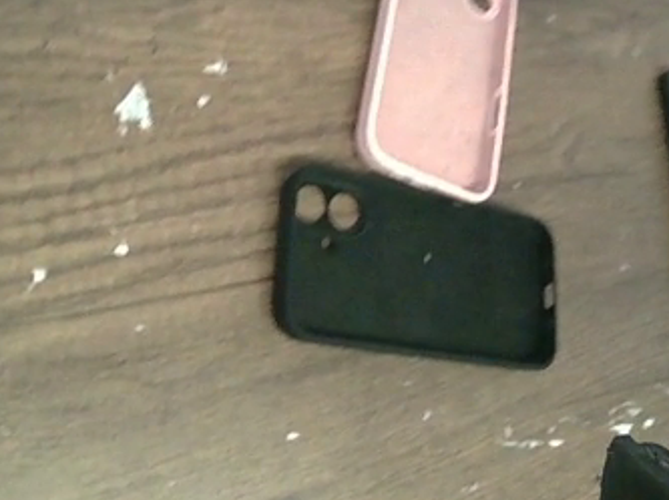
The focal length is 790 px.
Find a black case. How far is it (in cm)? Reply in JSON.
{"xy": [434, 276], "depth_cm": 36.4}
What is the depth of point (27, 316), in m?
0.28
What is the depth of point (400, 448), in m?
0.34
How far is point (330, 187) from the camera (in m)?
0.35
